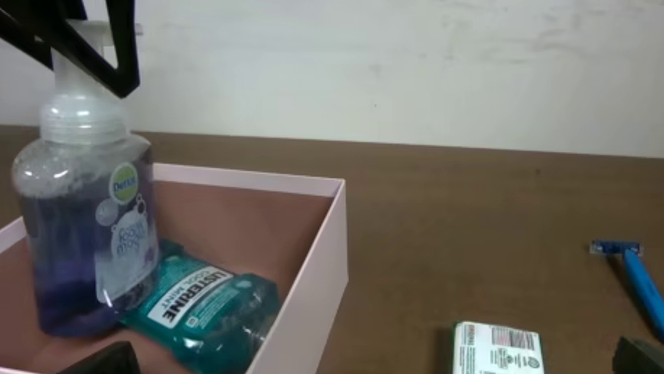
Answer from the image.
[INFO] depth reading for pixel (62, 55): 24.6 cm
[INFO] less depth (pixel (274, 18) vs pixel (459, 373)): pixel (459, 373)
[INFO] pixel (423, 257) camera depth: 40.9 cm
